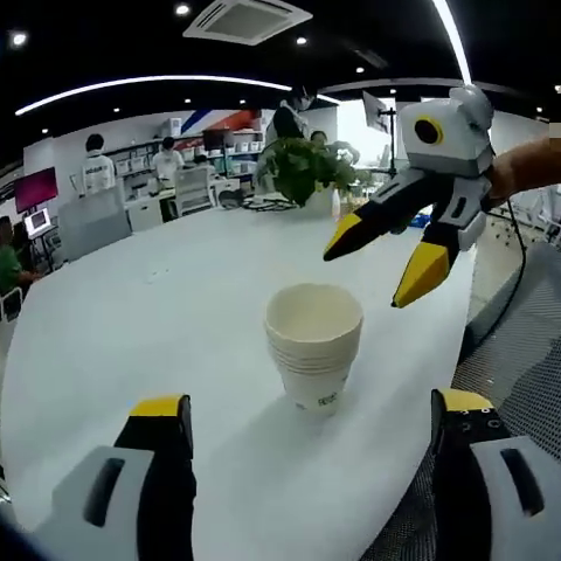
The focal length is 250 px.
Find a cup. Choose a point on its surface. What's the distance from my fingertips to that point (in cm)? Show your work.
Where the fingertips would meet: pixel (304, 374), depth ~ 12.4 cm
Cup: pixel (312, 320), depth ~ 19.0 cm
Ahead = object depth - fingertip depth = 19.0 - 12.4 = 6.6 cm
Right of the fingertips ~ 0.5 cm
Down from the fingertips ~ -1.8 cm
Total distance = sqrt(ahead**2 + right**2 + down**2) = sqrt(6.6**2 + 0.5**2 + (-1.8)**2) = 6.9 cm
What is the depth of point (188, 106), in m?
4.09
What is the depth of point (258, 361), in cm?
28.5
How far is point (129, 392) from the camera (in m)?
0.22
